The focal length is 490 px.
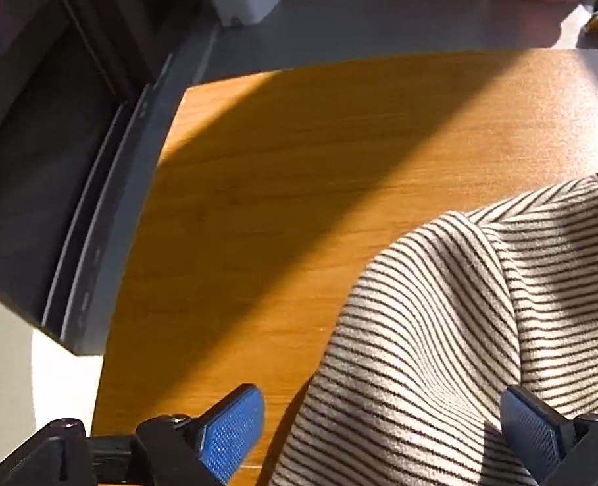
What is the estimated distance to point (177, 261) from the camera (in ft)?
0.831

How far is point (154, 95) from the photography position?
1245 mm

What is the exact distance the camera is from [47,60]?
1603mm

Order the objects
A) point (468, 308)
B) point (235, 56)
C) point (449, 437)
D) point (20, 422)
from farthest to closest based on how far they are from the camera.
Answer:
point (235, 56)
point (20, 422)
point (468, 308)
point (449, 437)

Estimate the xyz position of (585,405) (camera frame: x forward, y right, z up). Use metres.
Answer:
(0.150, 0.103, -0.059)

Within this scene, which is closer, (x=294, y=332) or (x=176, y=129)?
(x=294, y=332)

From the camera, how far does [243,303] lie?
0.747 feet

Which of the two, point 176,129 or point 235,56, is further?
point 235,56

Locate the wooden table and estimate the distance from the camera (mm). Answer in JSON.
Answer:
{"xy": [313, 180], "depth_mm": 262}

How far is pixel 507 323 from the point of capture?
0.160 metres

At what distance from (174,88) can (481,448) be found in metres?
1.287

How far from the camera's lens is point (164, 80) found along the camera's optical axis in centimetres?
129.5

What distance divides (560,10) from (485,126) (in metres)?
1.283

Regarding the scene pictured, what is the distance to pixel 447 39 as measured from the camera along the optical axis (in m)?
1.169

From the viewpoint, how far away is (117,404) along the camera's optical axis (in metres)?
0.213

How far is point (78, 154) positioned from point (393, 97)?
1091mm

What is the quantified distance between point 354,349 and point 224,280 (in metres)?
0.097

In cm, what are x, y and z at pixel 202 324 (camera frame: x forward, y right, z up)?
(22.7, -4.6, -3.7)
